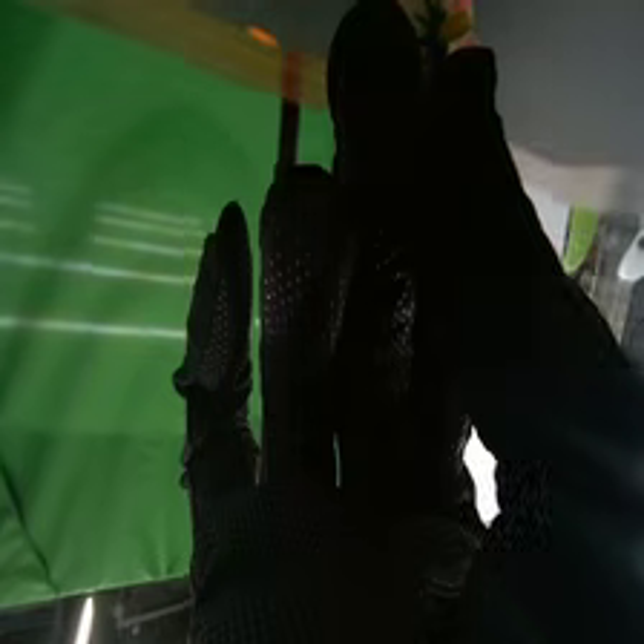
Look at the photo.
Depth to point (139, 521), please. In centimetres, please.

124.1

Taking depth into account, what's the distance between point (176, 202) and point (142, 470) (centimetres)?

58.2

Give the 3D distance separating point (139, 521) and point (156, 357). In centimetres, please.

38.1

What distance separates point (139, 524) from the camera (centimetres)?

124.3

